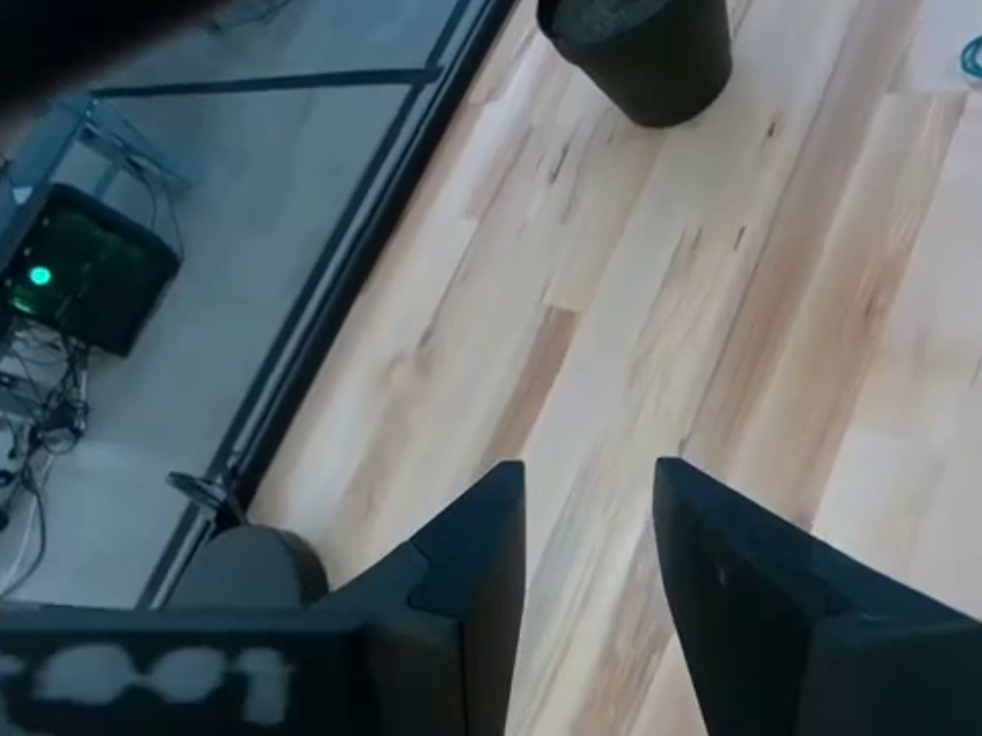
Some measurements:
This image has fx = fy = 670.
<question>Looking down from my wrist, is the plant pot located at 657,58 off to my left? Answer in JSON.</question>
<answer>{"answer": false}</answer>
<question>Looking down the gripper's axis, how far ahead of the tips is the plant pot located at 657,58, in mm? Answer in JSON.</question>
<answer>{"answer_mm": 347}</answer>
